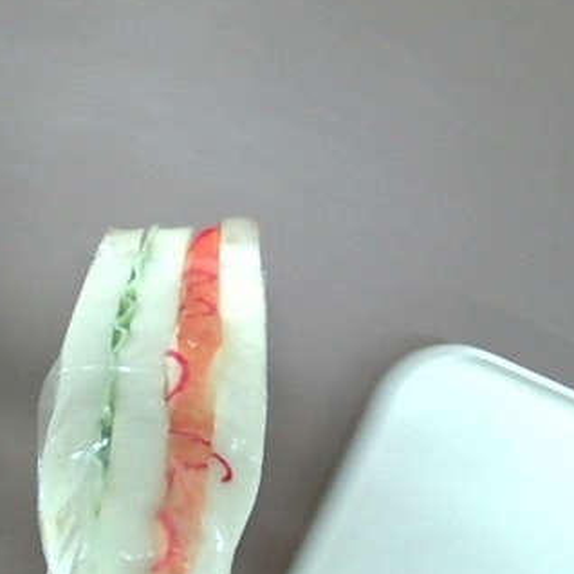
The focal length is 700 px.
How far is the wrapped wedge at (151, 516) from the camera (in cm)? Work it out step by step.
True size ≈ 4.3 cm
Edges: (38, 516), (249, 516)
Size in the image = 249 - 38 = 211 px
Depth = focal length · true size / size in the image = 700 · 4.3 / 211 = 14.3 cm
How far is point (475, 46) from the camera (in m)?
0.284
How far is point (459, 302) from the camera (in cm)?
30.3
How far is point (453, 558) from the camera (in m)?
0.322
